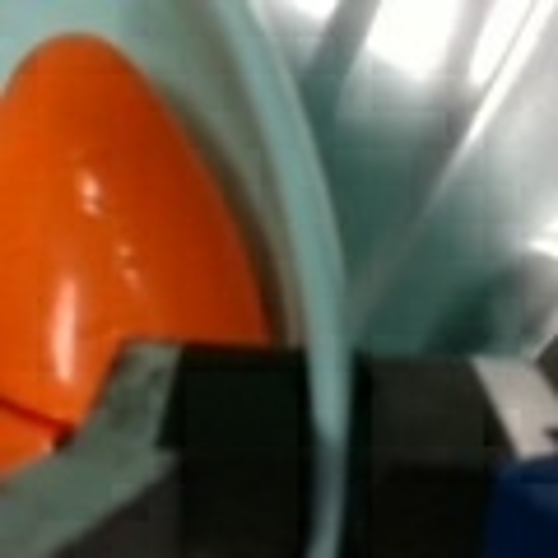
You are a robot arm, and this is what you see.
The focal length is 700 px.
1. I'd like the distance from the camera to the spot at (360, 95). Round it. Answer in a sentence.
Looking through the camera, the spot at (360, 95) is about 10 cm away.
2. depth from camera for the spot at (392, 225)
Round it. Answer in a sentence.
The distance from the camera to the spot at (392, 225) is 10 cm.
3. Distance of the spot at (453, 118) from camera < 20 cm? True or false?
True
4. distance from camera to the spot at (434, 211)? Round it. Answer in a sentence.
The depth of the spot at (434, 211) is 10 cm.
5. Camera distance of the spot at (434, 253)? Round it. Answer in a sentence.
As far as I can tell, the spot at (434, 253) is 10 cm from the camera.
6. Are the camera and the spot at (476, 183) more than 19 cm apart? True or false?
False
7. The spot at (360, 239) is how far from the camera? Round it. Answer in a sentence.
From where the picture was taken, the spot at (360, 239) is about 10 cm away.
